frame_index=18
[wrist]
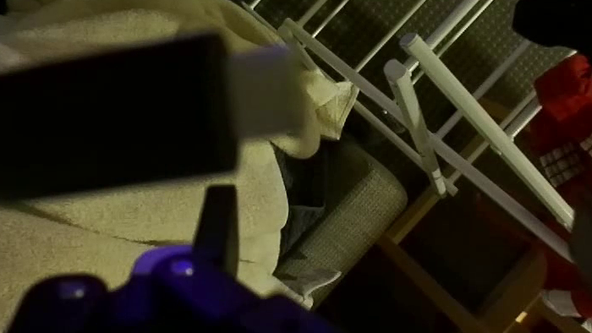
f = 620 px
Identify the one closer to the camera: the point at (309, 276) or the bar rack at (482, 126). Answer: the bar rack at (482, 126)
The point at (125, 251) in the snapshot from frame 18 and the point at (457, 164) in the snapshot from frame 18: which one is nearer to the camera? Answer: the point at (125, 251) in the snapshot from frame 18
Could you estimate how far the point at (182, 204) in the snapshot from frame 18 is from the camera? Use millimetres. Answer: 638 millimetres
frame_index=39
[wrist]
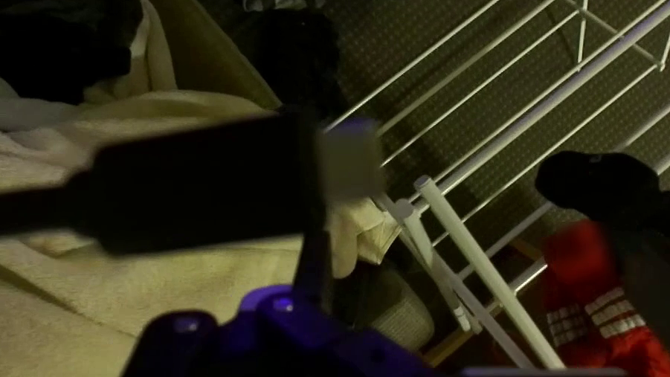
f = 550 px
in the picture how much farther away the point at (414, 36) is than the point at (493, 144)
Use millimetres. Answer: 976 millimetres
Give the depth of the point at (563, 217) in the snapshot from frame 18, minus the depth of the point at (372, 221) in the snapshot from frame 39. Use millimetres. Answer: -305 millimetres
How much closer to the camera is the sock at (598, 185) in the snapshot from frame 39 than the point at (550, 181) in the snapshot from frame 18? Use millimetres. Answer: 119 millimetres
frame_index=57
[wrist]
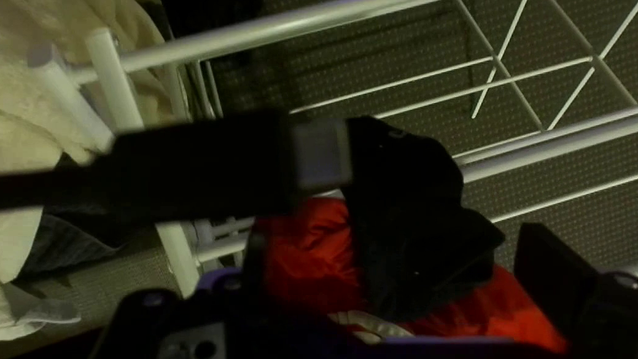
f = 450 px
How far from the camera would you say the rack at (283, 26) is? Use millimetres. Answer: 243 millimetres
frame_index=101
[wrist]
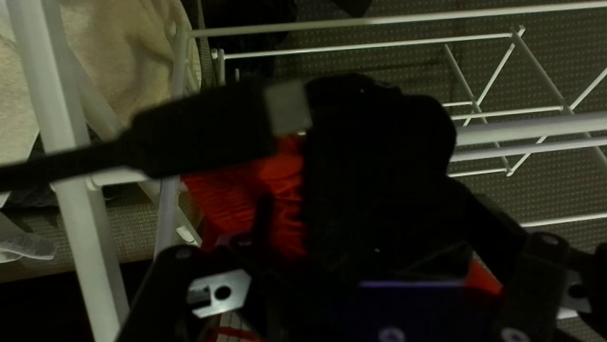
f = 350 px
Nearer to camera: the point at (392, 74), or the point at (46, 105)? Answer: the point at (46, 105)
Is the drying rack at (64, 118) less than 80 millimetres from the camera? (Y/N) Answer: N
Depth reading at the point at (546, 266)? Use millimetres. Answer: 95 millimetres
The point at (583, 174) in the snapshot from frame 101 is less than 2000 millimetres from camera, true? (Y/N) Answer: Y
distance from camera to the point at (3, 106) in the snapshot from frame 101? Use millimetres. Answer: 360 millimetres
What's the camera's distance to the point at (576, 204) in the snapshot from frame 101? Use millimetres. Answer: 1317 millimetres
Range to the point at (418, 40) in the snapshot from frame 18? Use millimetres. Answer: 480 millimetres
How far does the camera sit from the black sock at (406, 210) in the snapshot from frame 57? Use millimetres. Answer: 284 millimetres
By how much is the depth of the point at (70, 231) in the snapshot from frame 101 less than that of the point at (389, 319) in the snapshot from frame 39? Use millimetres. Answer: 700 millimetres
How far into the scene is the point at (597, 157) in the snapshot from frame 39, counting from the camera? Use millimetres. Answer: 508 millimetres
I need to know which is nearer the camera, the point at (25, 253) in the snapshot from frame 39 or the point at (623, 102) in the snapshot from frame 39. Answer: the point at (25, 253) in the snapshot from frame 39
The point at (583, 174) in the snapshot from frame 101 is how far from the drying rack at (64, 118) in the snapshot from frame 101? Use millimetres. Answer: 1609 millimetres
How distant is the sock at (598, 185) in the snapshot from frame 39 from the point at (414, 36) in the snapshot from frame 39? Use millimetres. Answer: 1023 millimetres
